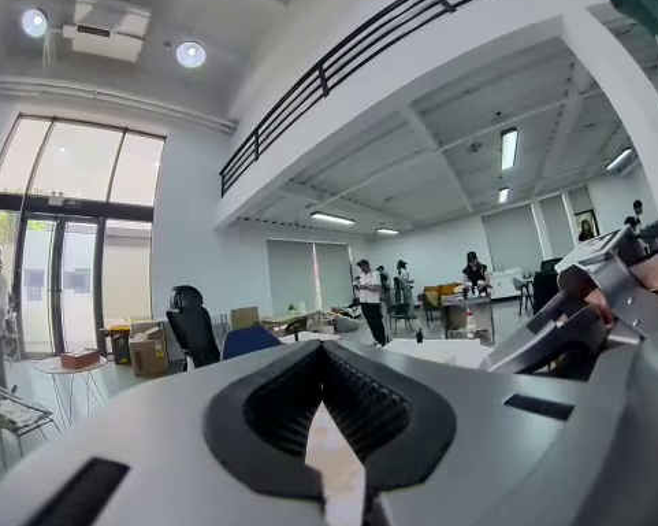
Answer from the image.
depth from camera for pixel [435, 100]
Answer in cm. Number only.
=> 154.8
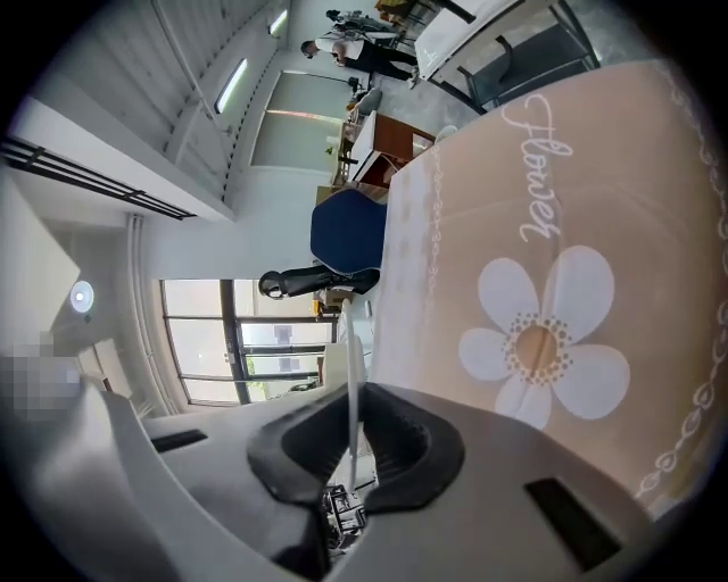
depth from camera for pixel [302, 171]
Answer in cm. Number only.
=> 302.8
